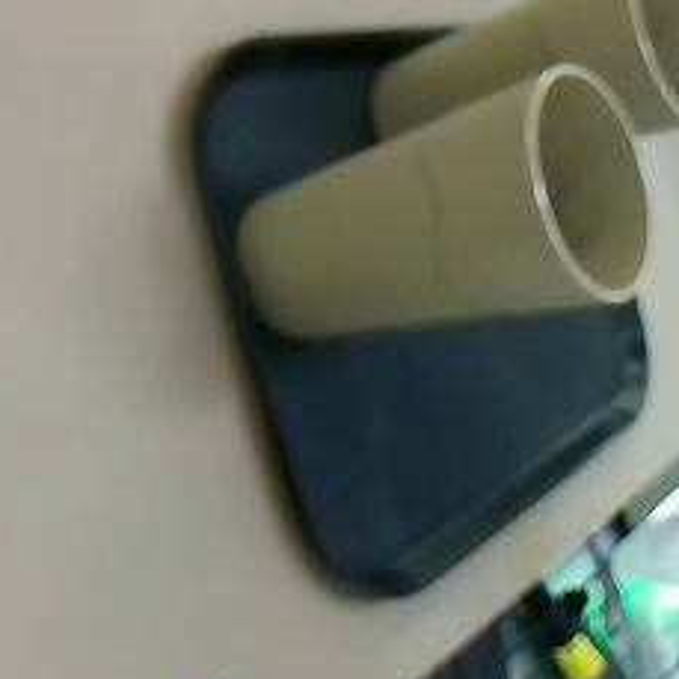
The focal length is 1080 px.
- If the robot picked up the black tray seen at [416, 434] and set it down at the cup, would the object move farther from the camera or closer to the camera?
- closer
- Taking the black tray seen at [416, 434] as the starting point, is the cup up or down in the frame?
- up
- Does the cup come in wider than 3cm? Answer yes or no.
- yes
